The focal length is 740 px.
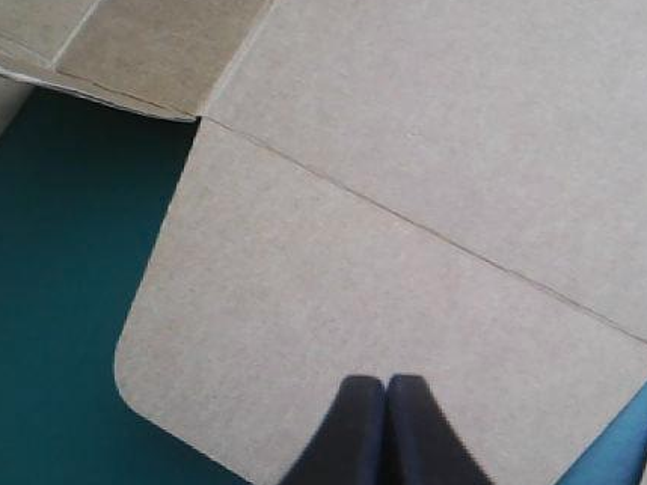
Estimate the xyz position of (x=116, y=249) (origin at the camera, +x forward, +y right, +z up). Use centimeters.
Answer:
(29.0, -7.8, -0.3)

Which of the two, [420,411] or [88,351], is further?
[88,351]

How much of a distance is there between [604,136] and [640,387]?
0.284ft

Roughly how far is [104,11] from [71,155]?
6.6 cm

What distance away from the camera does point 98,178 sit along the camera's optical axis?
0.994 feet

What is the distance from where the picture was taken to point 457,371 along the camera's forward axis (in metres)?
0.228

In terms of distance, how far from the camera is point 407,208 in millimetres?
253

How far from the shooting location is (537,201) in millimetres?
249

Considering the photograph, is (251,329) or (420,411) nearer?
(420,411)

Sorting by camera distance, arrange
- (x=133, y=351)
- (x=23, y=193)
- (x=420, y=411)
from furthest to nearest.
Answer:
(x=23, y=193)
(x=133, y=351)
(x=420, y=411)

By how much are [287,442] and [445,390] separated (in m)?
0.050

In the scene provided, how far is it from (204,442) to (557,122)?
0.521 feet

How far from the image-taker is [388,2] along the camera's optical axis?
0.945 ft

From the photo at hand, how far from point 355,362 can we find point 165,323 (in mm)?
61

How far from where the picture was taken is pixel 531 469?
0.214 meters

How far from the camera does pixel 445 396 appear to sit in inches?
8.84

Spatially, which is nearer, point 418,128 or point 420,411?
point 420,411

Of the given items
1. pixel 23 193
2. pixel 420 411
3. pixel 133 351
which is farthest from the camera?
pixel 23 193

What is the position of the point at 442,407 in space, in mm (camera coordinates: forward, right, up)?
(223, 36, -50)

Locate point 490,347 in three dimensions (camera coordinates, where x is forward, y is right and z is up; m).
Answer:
(0.231, 0.052, -0.033)

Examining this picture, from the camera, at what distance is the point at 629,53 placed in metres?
0.263

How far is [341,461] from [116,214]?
223 mm

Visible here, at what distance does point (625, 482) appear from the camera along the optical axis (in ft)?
0.720
